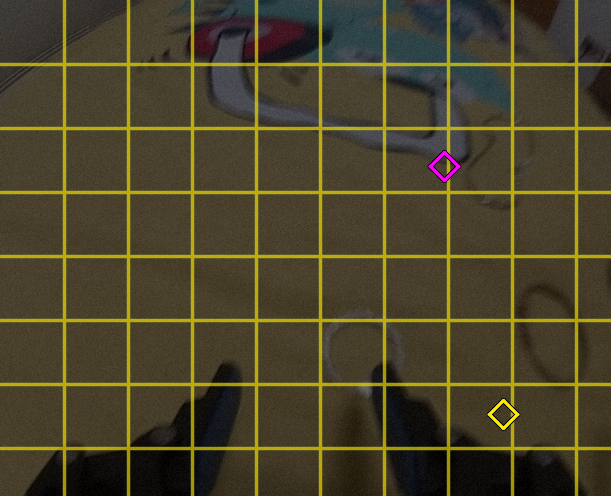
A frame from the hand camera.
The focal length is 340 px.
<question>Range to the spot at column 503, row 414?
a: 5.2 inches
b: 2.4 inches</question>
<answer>a</answer>
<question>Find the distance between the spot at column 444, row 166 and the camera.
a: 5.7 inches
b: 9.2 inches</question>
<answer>b</answer>
